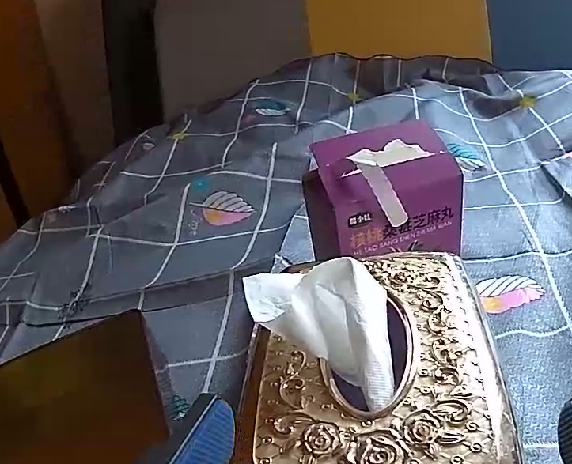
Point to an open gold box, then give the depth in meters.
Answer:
(10, 439), 0.363 meters

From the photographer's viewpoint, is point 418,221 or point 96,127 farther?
point 96,127

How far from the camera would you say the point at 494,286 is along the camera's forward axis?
1.290 ft

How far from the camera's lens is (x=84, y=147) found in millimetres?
1521

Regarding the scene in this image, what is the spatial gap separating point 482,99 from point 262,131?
1.283 feet

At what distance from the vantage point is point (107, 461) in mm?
325

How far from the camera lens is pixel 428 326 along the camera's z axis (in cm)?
22.1

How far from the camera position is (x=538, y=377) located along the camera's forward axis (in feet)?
0.98

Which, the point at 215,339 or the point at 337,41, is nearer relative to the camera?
the point at 215,339

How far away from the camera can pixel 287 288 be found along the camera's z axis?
216 mm

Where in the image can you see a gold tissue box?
[378, 408]

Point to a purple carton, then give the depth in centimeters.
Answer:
(386, 202), 31.3 centimeters

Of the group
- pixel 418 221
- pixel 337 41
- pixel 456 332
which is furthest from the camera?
pixel 337 41

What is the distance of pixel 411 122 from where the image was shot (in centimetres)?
35.6

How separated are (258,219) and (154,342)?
0.24 meters

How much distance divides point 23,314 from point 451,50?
906 mm

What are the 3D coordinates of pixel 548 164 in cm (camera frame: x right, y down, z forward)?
(33.3, -9.2, 55.6)

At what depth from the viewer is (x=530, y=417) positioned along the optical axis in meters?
0.27

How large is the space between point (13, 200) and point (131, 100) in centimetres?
44.3

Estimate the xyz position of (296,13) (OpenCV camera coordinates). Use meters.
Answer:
(0.004, -0.477, 0.992)
